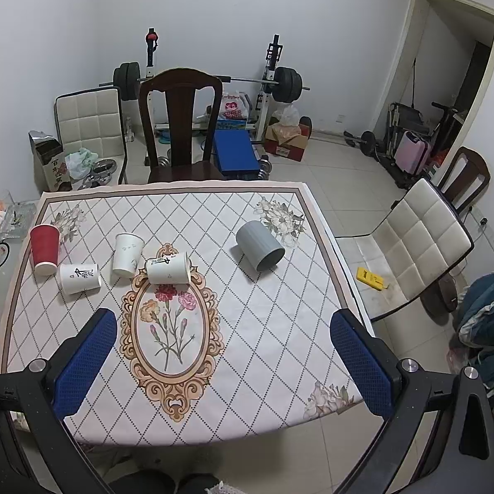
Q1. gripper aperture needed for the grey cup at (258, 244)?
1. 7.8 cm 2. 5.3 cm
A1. 1

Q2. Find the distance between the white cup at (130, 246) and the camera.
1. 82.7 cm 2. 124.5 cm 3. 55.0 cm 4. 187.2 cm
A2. 3

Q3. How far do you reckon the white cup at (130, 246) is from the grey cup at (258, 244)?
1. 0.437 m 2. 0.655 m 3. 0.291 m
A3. 3

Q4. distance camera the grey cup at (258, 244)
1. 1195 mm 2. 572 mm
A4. 2

